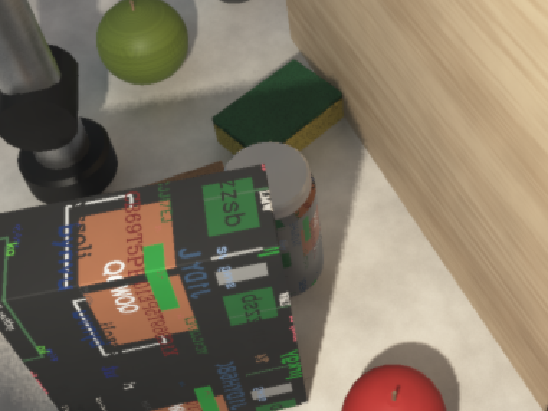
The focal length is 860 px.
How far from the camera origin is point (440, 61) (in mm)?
527

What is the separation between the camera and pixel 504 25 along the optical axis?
16.97 inches

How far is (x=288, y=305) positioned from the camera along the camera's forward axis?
51.3cm

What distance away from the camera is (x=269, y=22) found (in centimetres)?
86.9

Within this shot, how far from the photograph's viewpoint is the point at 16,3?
1.991 feet

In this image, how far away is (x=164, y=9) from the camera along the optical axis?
0.789m

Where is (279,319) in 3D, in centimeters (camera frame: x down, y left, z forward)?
(6.8, -0.4, 52.5)

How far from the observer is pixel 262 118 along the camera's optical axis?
749mm

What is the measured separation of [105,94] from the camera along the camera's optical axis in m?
0.832

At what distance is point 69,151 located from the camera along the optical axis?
72.6 cm
